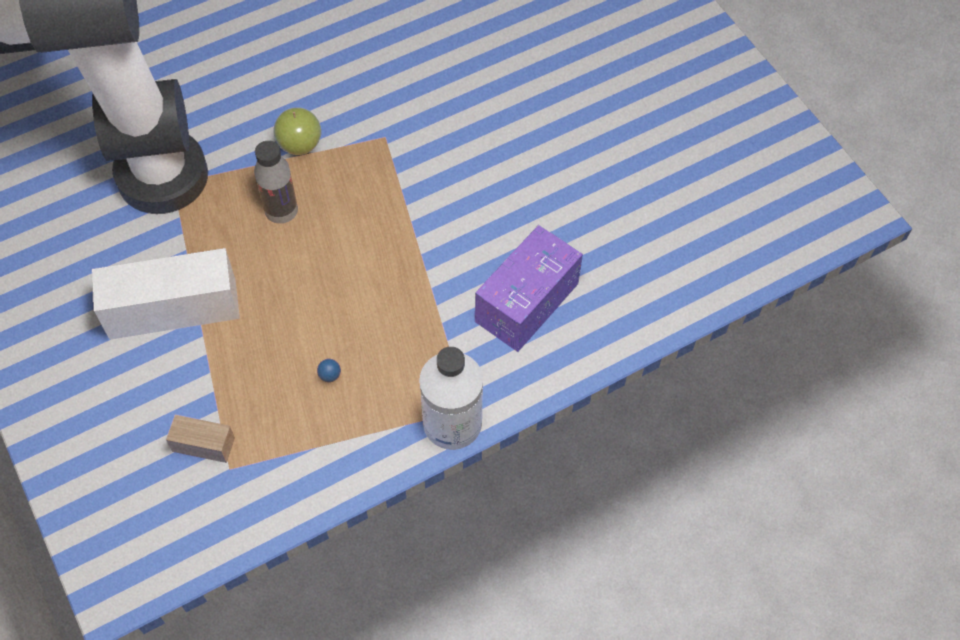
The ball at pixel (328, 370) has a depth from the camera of 1.45 m.
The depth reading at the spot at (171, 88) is 1.48 m.
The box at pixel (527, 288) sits 1.45 m from the camera.
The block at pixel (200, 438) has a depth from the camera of 1.40 m.
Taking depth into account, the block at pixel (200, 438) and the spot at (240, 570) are 0.16 m apart.
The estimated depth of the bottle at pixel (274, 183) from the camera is 1.51 m.
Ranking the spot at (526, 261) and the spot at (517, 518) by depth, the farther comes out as the spot at (517, 518).
